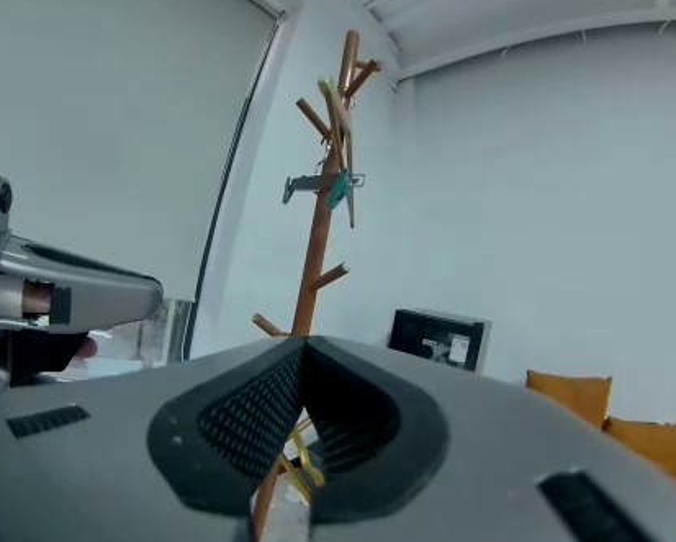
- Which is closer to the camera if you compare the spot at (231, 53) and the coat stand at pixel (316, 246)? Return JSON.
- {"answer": "coat stand at pixel (316, 246)"}
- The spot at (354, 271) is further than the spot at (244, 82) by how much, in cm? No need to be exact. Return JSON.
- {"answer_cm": 49}
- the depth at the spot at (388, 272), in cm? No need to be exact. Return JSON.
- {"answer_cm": 160}
